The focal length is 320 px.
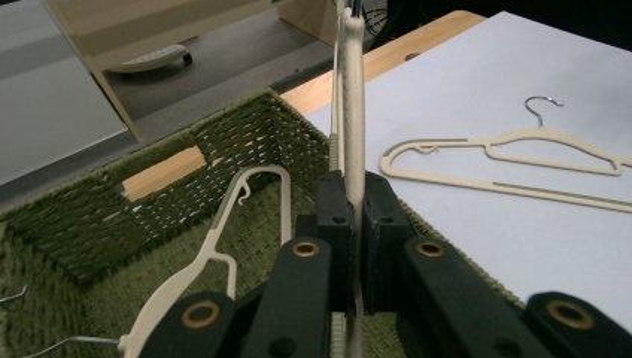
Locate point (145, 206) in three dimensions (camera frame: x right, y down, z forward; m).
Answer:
(-0.171, 0.028, 0.322)

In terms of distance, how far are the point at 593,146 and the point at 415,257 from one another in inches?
19.30

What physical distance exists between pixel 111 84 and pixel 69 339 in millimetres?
1880

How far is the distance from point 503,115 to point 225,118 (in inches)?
15.51

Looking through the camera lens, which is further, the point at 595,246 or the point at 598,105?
the point at 598,105

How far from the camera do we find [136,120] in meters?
1.525

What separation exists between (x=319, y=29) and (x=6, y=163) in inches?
62.18

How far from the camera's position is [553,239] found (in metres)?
0.337

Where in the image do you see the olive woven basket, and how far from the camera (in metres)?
(246, 134), 0.353 metres

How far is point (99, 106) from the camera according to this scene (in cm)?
124.8

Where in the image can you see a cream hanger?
[352,67]

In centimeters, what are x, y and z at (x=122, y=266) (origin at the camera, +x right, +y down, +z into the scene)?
(-20.4, 9.2, 33.9)

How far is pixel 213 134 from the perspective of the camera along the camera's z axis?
32.4cm

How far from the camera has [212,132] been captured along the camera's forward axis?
32.1cm

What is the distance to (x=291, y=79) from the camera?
166.7 centimetres

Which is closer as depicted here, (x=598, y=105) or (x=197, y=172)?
(x=197, y=172)

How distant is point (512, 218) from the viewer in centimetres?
35.6

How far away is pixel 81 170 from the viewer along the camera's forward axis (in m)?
1.306

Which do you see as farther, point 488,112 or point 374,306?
point 488,112
